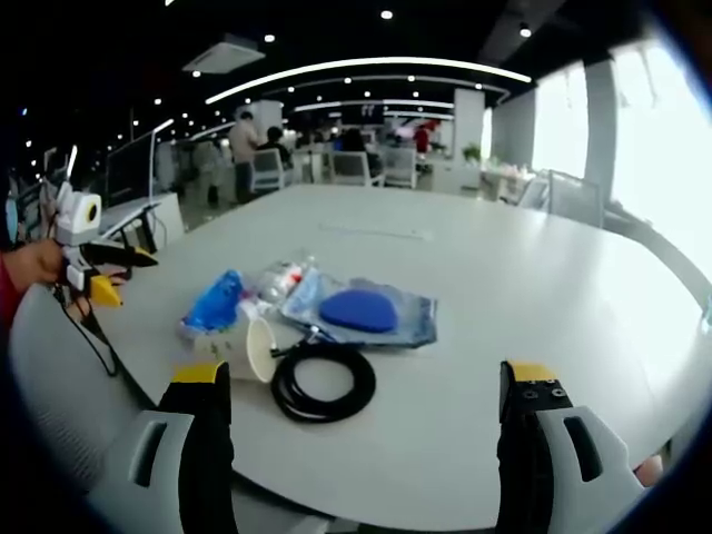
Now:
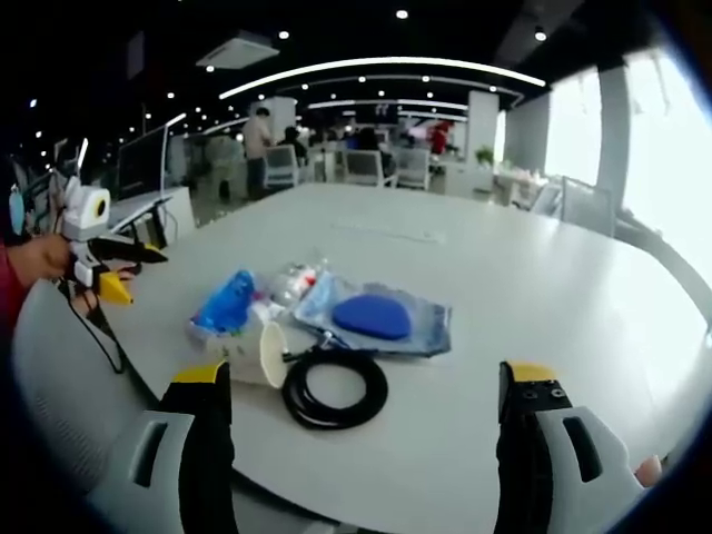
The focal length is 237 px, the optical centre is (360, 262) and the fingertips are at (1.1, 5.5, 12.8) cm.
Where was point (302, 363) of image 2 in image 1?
[289, 358]
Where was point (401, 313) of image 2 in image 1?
[387, 306]
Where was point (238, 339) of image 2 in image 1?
[226, 336]
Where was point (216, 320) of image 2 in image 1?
[206, 320]
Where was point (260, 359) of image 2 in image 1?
[248, 355]
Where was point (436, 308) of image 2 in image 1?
[422, 301]
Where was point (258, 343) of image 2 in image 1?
[245, 338]
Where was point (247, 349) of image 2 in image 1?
[234, 345]
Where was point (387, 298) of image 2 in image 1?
[374, 293]
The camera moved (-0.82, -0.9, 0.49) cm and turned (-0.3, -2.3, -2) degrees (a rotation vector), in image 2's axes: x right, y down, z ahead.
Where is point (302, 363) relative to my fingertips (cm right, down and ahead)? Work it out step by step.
Match in image 1: (289, 358)
Lens distortion: small
With the camera's turn undone = (289, 358) rotated by (0.3, 2.3, 2) degrees = (296, 353)
Shift in y = 353 - 363 = -10 px
Pixels from centre = 353 - 262 = 91 px
Depth = (focal length * move down - pixels from centre * move ahead) / shift = (237 * (-0.9) - 91 * 0.49) / (-10) = (-213.3 - 44.59) / (-10) = -257.89 / (-10) = 25.8 cm
Right of the camera ≈ -7.0 cm
Down from the camera ≈ 12.0 cm
Offset = (right, down, depth) - fingertips = (-7.0, 12.0, 25.8) - (1.1, 5.5, 12.8) = (-8.1, 6.5, 13.0) cm
Between the fingers? no
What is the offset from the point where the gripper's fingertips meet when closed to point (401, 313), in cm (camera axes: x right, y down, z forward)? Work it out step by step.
Match in image 1: (387, 306)
Lens distortion: small
With the camera's turn undone = (387, 306) rotated by (0.3, 2.3, 2) degrees = (395, 306)
Shift in y = 306 - 313 = -7 px, too small to triangulate
Depth ≈ 32.5 cm
Right of the camera = (x - centre x) * depth / focal length = (401 - 360) * 32.5 / 237 = 5.6 cm
Down from the camera = (y - centre y) * depth / focal length = (313 - 262) * 32.5 / 237 = 7.0 cm
Offset = (right, down, depth) - fingertips = (5.6, 7.0, 32.5) - (1.1, 5.5, 12.8) = (4.5, 1.5, 19.7) cm
Between the fingers? no
